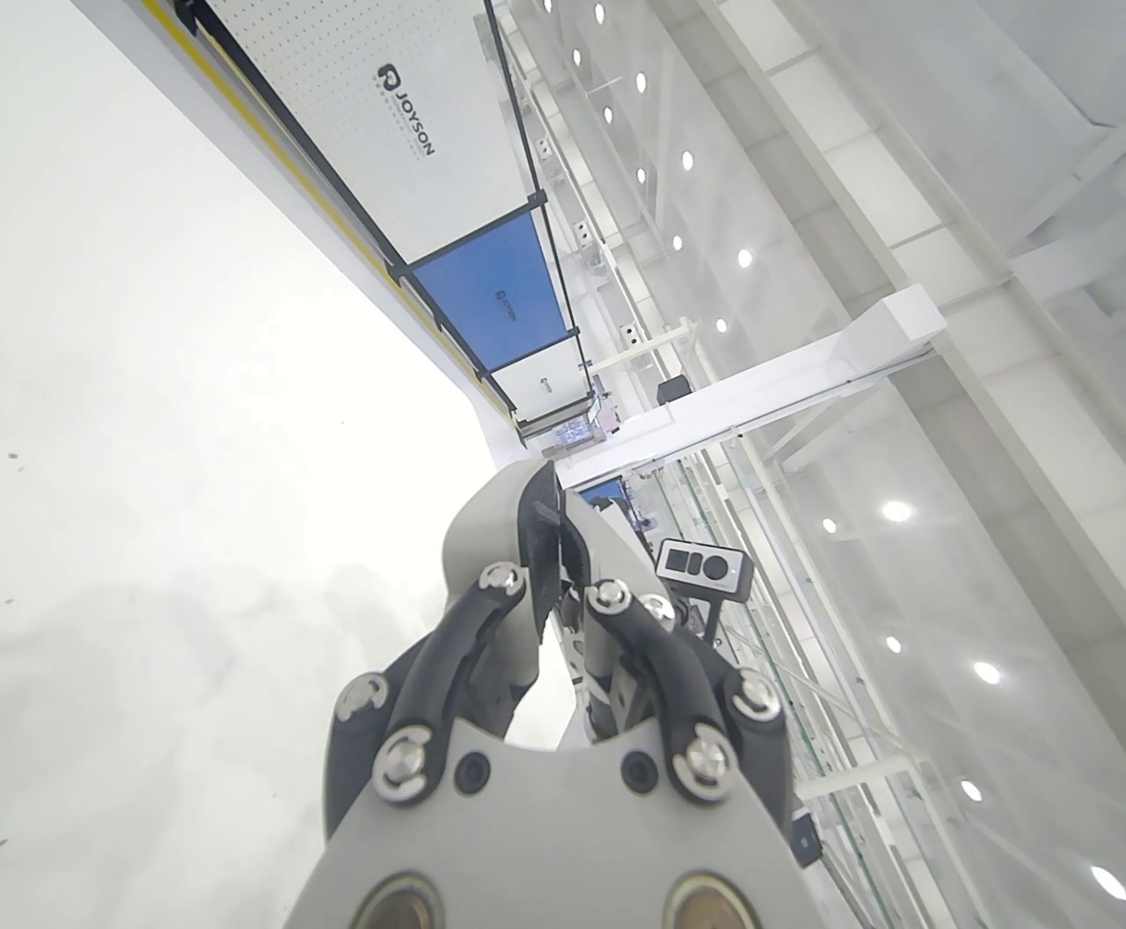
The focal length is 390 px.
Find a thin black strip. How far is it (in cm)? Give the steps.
Position in the image: (537, 198)
Edge pixels: (396, 277), (546, 194)
Size in pixels = sqrt((546 - 396)^2 + (277 - 194)^2) = 171 px
Real size: about 80.5 cm
Distance from the camera = focal length * real size / size in pixels = 390 * 80.5 / 171 = 183.6 cm
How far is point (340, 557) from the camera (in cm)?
26.4
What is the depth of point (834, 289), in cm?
314.6
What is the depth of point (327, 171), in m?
1.483
